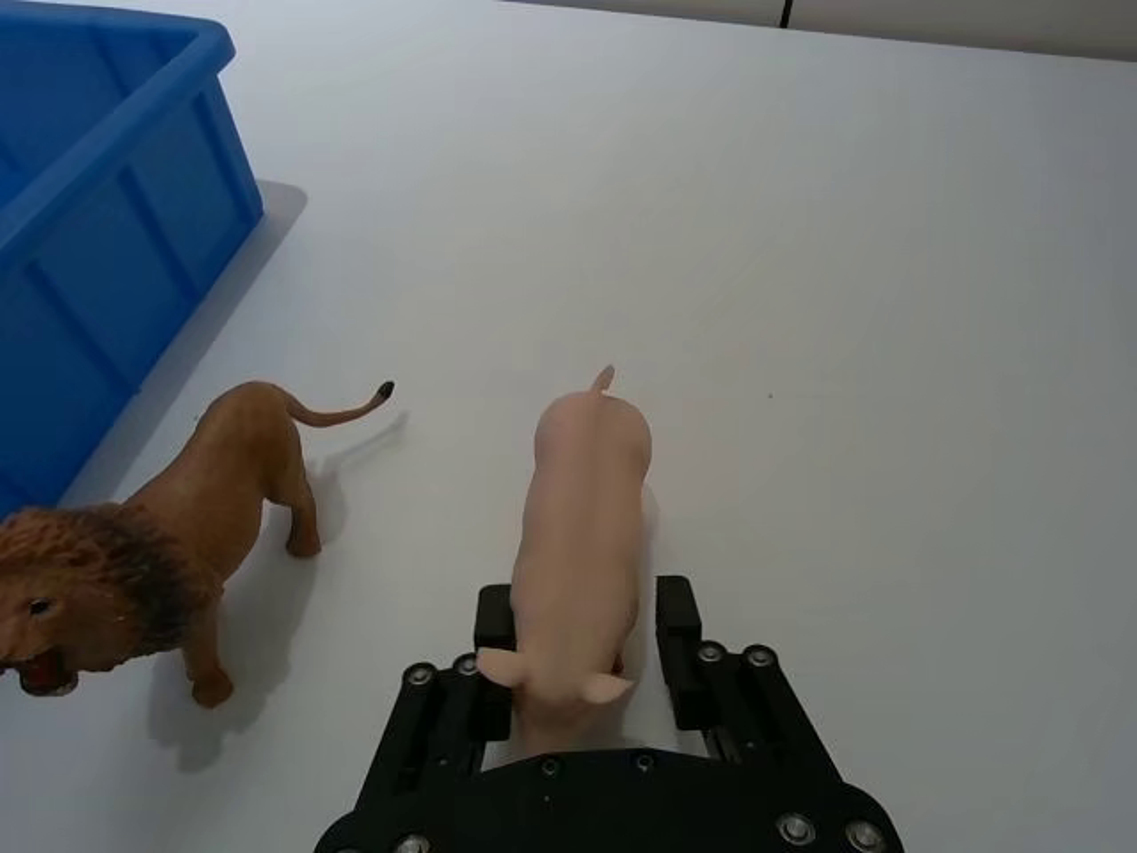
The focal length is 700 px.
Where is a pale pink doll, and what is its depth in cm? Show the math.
Pixel: (583, 507)
Edge pixels: (517, 555), (641, 568)
Span in the image = √((641 − 517)² + (568 − 555)²) = 125 px
True span ≈ 3.0 cm
Distance from the camera = focal length × true span ÷ span in the image = 700 × 3.0 ÷ 125 = 16.8 cm
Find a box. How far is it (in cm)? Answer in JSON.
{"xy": [105, 215], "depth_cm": 20.5}
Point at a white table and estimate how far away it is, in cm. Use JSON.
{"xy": [853, 265], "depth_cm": 27.6}
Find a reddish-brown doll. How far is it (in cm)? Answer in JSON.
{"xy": [196, 514], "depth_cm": 15.0}
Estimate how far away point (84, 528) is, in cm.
12.7
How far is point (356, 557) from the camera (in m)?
0.20
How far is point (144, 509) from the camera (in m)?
0.14
